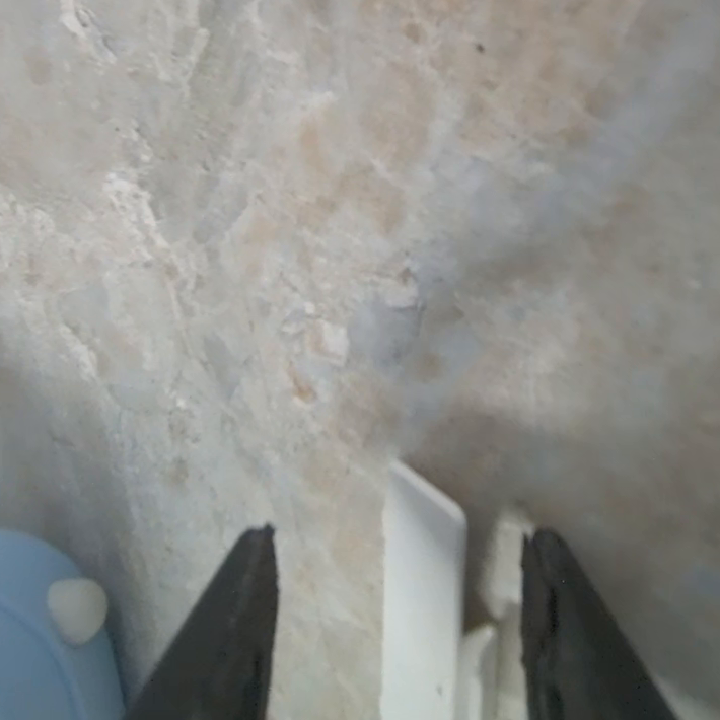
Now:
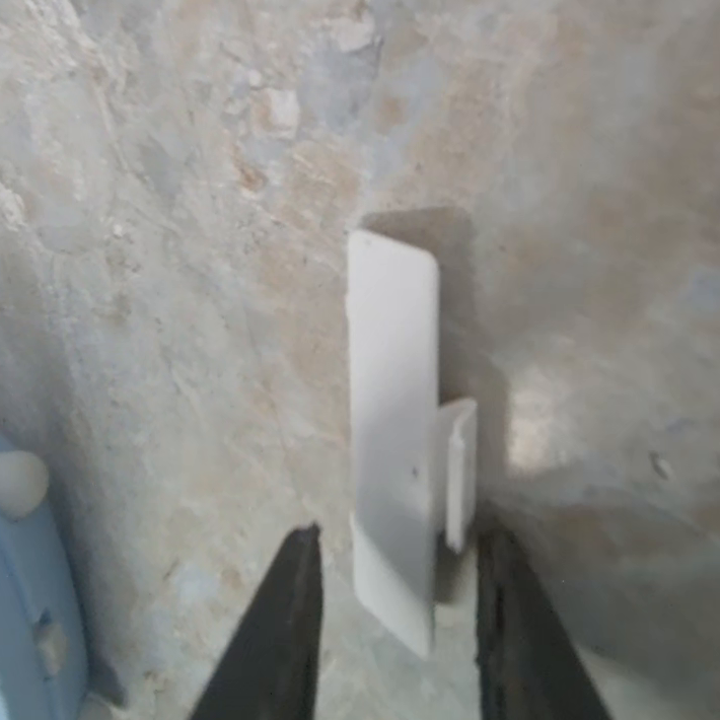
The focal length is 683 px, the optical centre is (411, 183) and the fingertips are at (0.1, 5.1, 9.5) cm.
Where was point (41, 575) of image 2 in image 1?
[95, 697]
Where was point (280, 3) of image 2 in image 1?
[335, 253]
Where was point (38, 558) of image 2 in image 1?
[93, 681]
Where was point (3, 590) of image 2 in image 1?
[63, 714]
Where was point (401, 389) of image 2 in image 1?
[429, 612]
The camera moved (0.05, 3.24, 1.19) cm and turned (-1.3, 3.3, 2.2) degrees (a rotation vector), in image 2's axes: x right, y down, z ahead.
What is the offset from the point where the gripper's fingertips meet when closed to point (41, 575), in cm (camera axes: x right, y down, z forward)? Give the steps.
In image 1: (95, 697)
Lens distortion: small
Without the rotation = (95, 697) rotated by (1.3, -3.3, -2.2) degrees = (72, 699)
Shift in y = 699 − 575 = 124 px
Pixels from centre = 699 − 183 = 516 px
Depth = (focal length × move down − pixels from centre × move ahead) / shift = (683 × 3.24 − 516 × 1.19) / 124 = (2212.92 − 614.04) / 124 = 1598.88 / 124 = 12.9 cm
Right of the camera ≈ -7.0 cm
Down from the camera ≈ 6.9 cm
From the fingertips = (right, down, depth) − fingertips = (-7.0, 6.9, 12.9) − (0.1, 5.1, 9.5) = (-7.1, 1.8, 3.4) cm
Between the fingers? no
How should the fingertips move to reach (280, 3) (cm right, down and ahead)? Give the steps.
In image 1: (335, 253)
Lens distortion: small
Without the rotation = (335, 253) rotated by (1.3, -3.3, -2.2) degrees = (298, 242)
Shift in y = 242 − 3 = 239 px
Pixels from centre = 242 − 183 = 59 px
Depth = (focal length × move down − pixels from centre × move ahead) / shift = (683 × 3.24 − 59 × 1.19) / 239 = (2212.92 − 70.21) / 239 = 2142.71 / 239 = 9.0 cm
Right of the camera ≈ -1.7 cm
Down from the camera ≈ -2.2 cm
From the fingertips = (right, down, depth) − fingertips = (-1.7, -2.2, 9.0) − (0.1, 5.1, 9.5) = (-1.8, -7.3, -0.5) cm
Between the fingers? no
